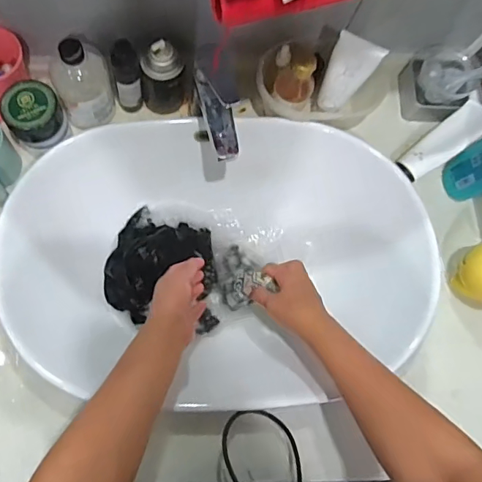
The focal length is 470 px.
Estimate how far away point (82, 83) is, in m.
0.622
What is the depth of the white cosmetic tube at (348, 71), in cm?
63.9
